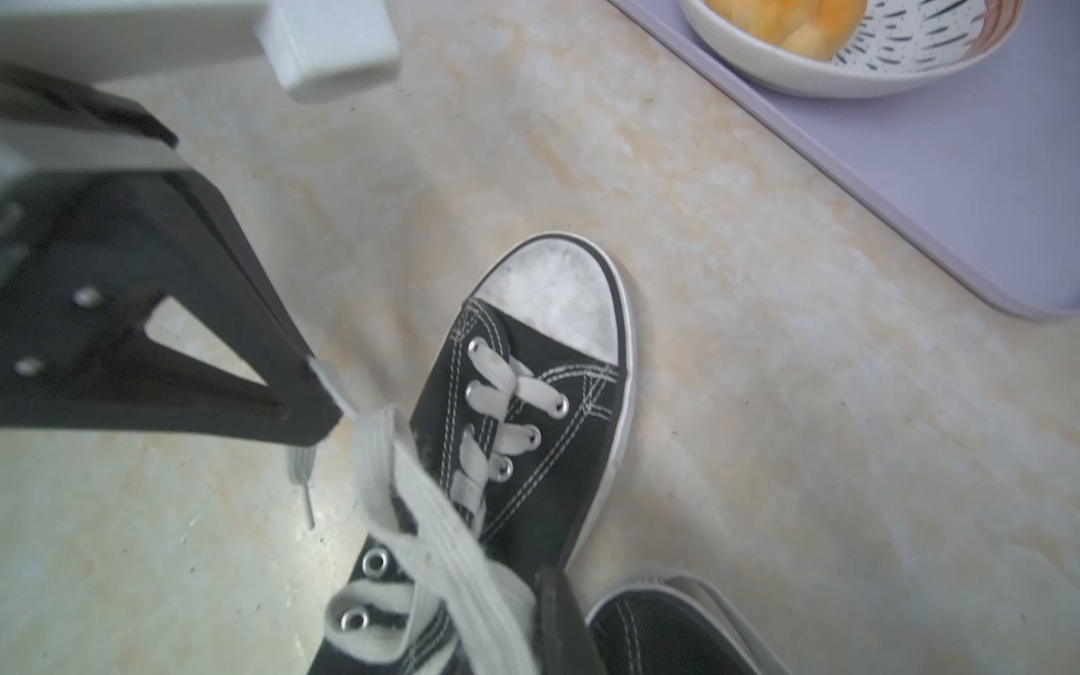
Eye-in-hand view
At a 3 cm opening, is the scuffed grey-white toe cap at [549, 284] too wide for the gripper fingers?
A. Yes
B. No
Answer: A
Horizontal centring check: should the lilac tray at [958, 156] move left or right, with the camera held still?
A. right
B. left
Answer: B
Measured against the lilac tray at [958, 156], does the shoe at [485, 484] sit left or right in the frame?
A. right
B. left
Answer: B
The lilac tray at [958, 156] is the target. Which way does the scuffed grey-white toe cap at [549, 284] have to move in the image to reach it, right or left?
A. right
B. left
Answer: A
